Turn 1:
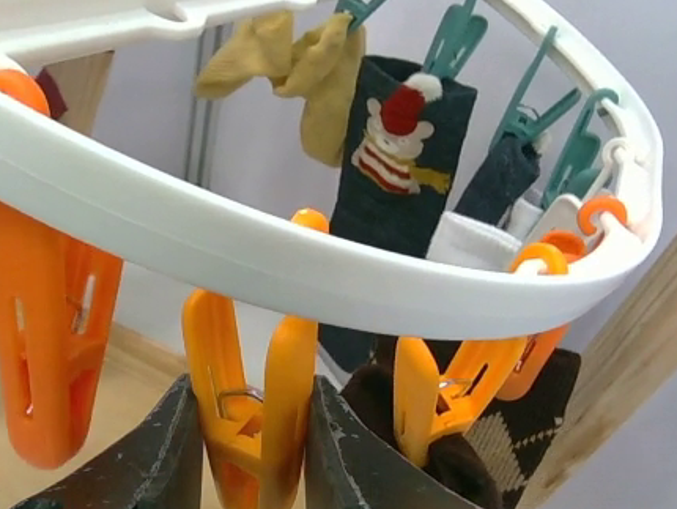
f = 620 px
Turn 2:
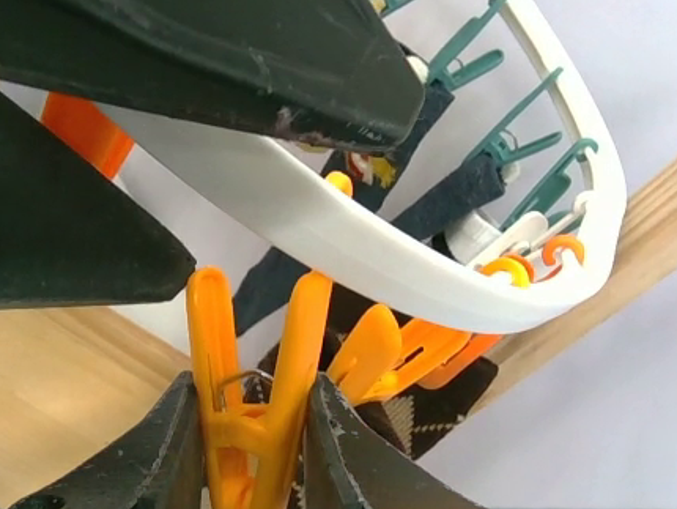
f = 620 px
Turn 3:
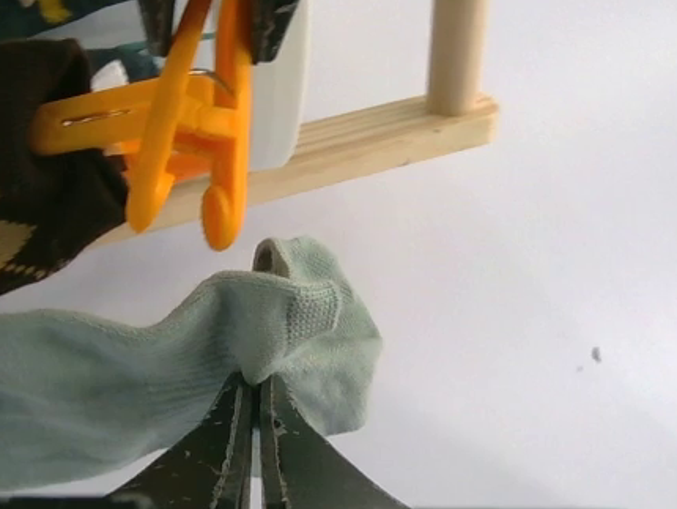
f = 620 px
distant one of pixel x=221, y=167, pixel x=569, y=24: pixel x=569, y=24
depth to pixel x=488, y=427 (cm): 49.2
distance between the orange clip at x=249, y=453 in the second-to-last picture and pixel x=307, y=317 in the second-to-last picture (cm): 3.0
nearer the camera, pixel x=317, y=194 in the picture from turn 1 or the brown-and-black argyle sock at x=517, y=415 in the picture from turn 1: brown-and-black argyle sock at x=517, y=415 in the picture from turn 1
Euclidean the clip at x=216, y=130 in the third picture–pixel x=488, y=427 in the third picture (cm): 42.2
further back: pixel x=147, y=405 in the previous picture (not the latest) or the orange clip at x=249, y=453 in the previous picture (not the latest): pixel x=147, y=405 in the previous picture (not the latest)
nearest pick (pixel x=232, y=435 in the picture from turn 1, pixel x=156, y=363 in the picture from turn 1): pixel x=232, y=435 in the picture from turn 1
